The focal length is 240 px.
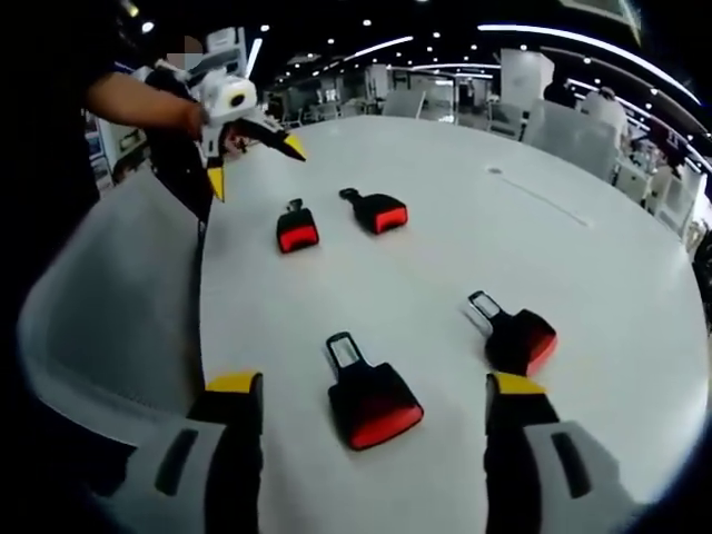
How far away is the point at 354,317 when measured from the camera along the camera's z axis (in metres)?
0.20

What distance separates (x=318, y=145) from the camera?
760 millimetres

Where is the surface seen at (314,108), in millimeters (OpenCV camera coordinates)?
(-1179, -4035, 4628)

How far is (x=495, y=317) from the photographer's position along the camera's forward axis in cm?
16.3

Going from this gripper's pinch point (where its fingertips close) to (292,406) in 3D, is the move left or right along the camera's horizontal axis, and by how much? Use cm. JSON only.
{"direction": "left", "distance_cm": 5.4}

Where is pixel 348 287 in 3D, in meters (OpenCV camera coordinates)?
(-0.013, 0.013, 0.226)

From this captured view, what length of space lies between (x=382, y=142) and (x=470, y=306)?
663mm

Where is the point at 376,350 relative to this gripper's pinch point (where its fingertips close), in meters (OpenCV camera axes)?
(0.007, -0.003, 0.048)

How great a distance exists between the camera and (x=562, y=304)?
17.7 cm

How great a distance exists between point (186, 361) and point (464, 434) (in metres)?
0.26

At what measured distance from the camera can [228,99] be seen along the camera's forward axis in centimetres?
20.3

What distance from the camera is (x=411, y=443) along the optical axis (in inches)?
4.69

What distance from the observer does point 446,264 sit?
238 millimetres

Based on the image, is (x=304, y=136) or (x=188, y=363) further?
(x=304, y=136)

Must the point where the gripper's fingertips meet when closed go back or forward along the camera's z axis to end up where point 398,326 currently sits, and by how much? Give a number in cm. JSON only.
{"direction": "forward", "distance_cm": 6.3}

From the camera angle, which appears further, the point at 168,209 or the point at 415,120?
the point at 415,120

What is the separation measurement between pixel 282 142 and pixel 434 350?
30.5cm

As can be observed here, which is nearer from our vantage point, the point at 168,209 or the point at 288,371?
the point at 288,371

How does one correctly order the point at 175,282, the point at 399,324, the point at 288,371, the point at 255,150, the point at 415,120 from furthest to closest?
the point at 415,120 → the point at 255,150 → the point at 175,282 → the point at 399,324 → the point at 288,371

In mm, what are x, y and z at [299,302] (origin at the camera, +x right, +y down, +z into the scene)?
(-60, 27, 218)

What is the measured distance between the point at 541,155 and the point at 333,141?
793 mm

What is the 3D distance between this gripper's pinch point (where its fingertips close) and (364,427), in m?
0.03

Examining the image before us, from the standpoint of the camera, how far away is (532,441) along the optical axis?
0.04 m

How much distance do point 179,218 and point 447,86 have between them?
6.67m

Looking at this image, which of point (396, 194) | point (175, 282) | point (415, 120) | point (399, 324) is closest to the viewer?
point (399, 324)

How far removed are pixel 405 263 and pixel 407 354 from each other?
0.343 ft

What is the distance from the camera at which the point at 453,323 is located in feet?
0.60
